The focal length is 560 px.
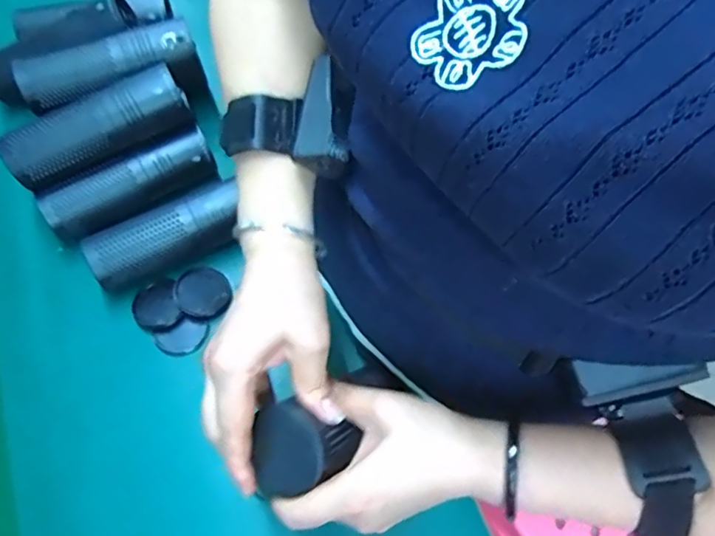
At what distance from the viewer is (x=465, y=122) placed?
18.0cm

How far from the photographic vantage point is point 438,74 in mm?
185

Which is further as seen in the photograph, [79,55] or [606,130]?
[79,55]

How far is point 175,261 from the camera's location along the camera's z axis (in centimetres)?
51.7

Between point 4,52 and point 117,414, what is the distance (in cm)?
41.0

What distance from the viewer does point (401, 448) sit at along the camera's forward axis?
1.040 ft

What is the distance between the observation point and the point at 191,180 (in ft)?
1.833

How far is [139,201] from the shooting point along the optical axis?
0.549m

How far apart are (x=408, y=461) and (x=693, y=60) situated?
243mm

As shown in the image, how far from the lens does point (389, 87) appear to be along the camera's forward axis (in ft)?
0.644

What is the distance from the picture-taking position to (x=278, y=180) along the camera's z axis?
339 mm

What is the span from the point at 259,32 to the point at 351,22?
0.158 m

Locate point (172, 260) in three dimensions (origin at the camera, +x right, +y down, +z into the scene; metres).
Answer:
(-0.170, -0.006, 0.515)

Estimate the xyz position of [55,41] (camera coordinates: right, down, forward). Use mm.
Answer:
(-296, -222, 549)

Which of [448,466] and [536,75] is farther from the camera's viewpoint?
[448,466]

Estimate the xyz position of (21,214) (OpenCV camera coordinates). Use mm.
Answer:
(-338, -54, 562)

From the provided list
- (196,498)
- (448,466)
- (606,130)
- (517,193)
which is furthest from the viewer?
(196,498)

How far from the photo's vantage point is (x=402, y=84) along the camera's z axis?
0.628 feet

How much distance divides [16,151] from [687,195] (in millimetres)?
526

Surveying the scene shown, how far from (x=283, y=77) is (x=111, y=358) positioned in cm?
31.9

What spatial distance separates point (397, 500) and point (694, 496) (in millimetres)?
148

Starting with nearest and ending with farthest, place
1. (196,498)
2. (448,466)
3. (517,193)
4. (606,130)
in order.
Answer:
(606,130) < (517,193) < (448,466) < (196,498)

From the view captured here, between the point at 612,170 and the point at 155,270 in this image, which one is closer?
the point at 612,170
